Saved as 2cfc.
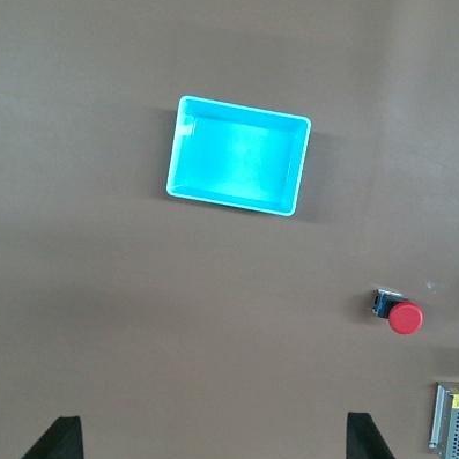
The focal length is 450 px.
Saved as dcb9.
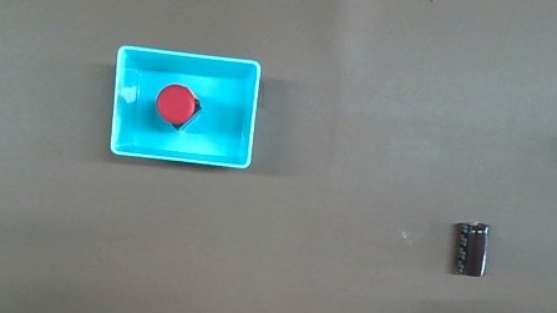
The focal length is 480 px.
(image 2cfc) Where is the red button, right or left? right
